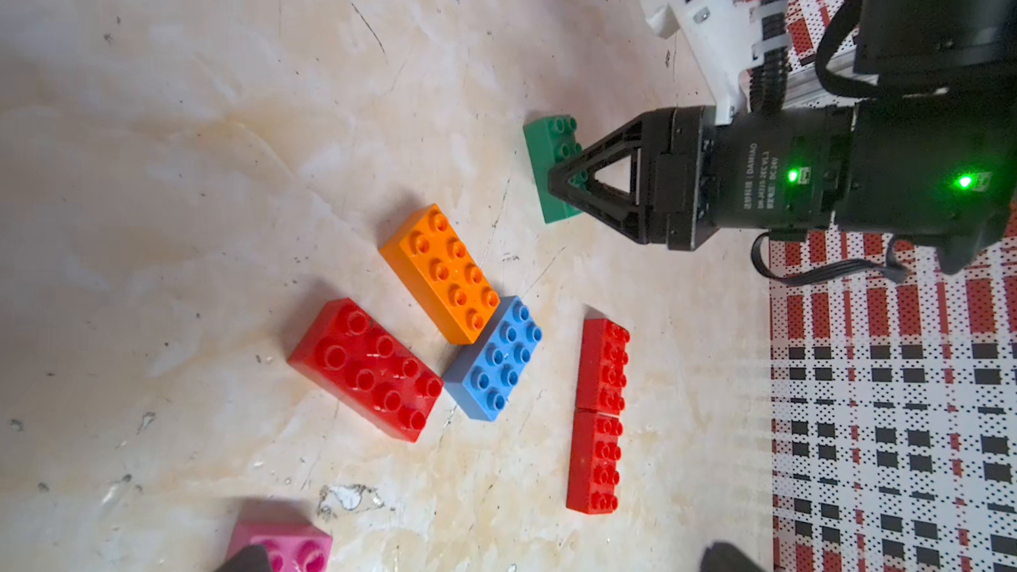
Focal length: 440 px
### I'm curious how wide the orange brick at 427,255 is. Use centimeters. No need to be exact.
I'd put it at 4 centimeters.

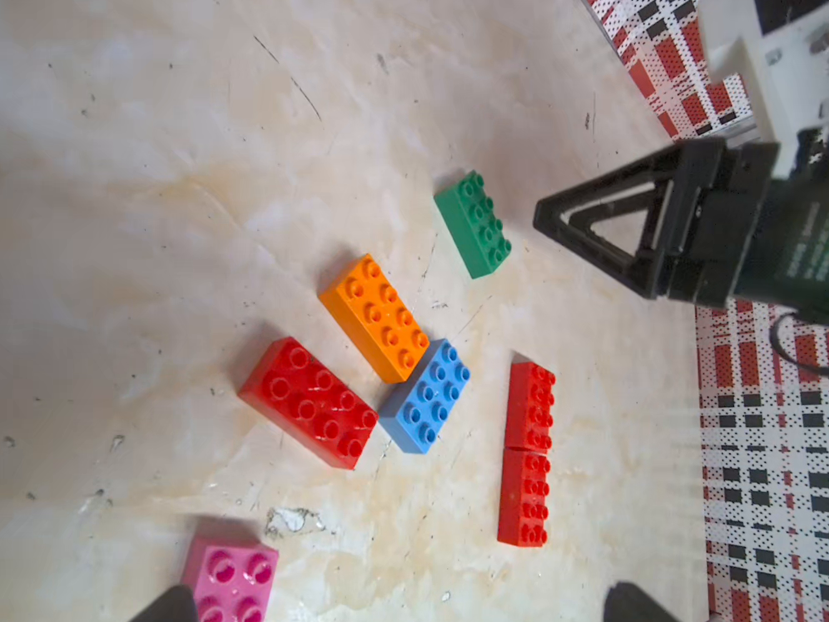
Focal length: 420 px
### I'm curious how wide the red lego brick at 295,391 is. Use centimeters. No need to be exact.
I'd put it at 3 centimeters.

